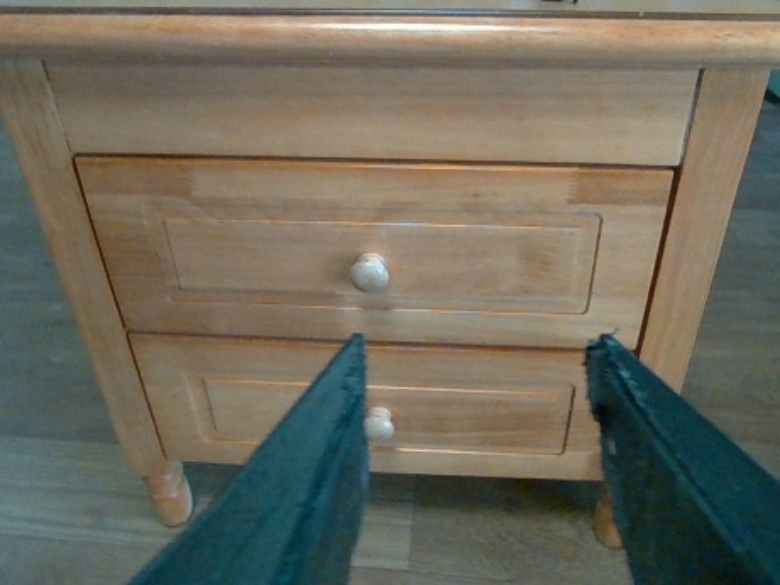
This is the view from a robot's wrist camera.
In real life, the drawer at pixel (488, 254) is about 38 cm long.
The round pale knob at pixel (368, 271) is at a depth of 45 cm.
